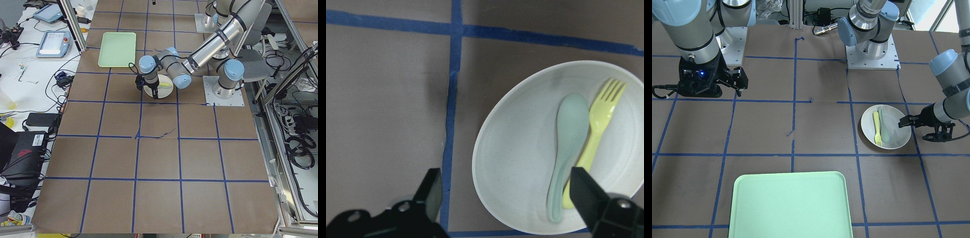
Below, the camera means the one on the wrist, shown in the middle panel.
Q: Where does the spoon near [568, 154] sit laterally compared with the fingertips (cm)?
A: 7.0 cm right to line up with the spoon near [568, 154].
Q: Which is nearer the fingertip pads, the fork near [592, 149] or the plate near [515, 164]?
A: Go with the plate.
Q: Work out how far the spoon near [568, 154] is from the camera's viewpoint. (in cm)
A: Depth: 24.4 cm.
